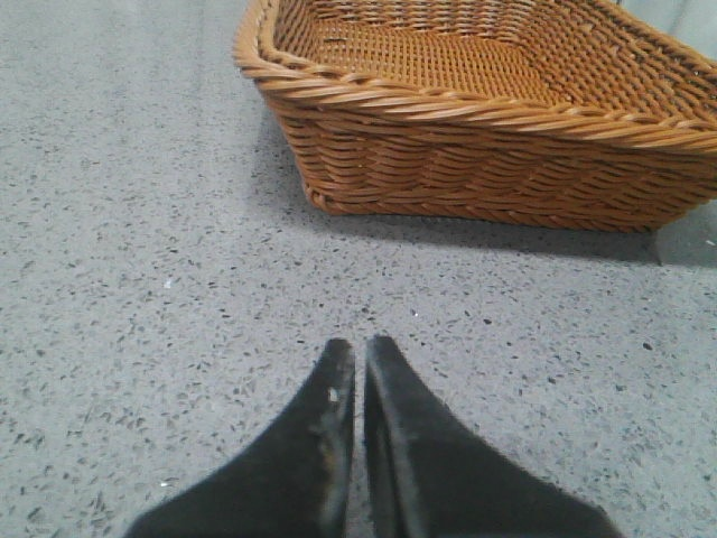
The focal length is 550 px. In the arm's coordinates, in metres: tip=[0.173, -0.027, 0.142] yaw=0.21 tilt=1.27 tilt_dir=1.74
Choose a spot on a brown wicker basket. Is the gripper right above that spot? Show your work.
Brown wicker basket: at (483, 145)
Going straight down, the gripper lands at: (327, 498)
Offset right in the image ≈ 0.044 m
Offset up in the image ≈ 0.108 m
Image right, in the arm's axes = (cos(yaw), sin(yaw)) = (cos(0.21), sin(0.21)) = (0.978, 0.208)
Image up, in the arm's axes = (-sin(yaw), cos(yaw)) = (-0.208, 0.978)
Move = offset right × image right + offset up × image up = 0.044 × (0.978, 0.208) + 0.108 × (-0.208, 0.978) = (0.021, 0.115) m
New position = tip + move = (0.173, -0.027) + (0.021, 0.115) = (0.194, 0.088) m
Distance to move = √(0.021² + 0.115²) = 0.117 m
Lined up (within 0.02 m)? 0.117 ≥ 0.02, so no
